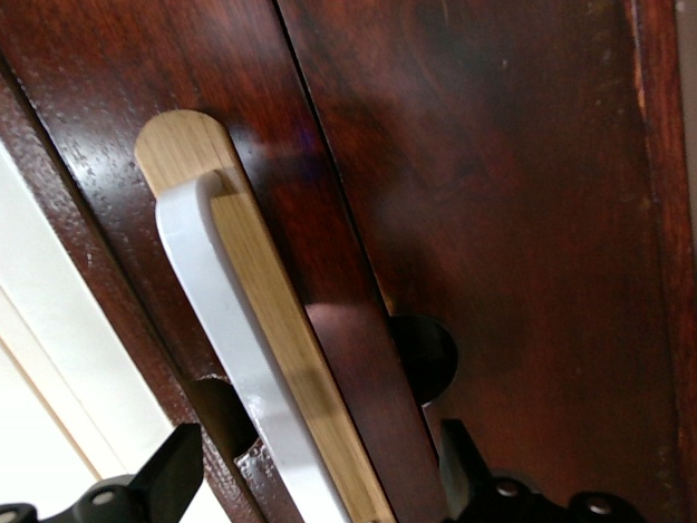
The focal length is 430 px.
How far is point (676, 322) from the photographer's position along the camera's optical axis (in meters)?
0.164

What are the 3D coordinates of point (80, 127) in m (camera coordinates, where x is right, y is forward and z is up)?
(-0.084, 0.135, 0.042)

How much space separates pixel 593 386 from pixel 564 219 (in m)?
0.073

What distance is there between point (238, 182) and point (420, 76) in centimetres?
6.6

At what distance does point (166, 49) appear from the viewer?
12.8cm

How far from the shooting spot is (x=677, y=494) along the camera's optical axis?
0.631 ft

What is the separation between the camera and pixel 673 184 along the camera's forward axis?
0.147m

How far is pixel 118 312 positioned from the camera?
0.508 feet

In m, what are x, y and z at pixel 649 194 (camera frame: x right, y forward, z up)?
(0.104, 0.148, 0.023)

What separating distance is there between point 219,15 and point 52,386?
5.79 inches

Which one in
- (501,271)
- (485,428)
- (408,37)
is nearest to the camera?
(408,37)

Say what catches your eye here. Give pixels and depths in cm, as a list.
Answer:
- white handle (229,365): 12.6 cm

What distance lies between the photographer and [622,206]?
14.9 centimetres

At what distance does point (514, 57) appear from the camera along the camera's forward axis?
132 millimetres

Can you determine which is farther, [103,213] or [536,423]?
[536,423]

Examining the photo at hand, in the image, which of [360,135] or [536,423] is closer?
[360,135]

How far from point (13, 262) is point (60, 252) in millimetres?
17

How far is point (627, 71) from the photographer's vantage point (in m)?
0.135
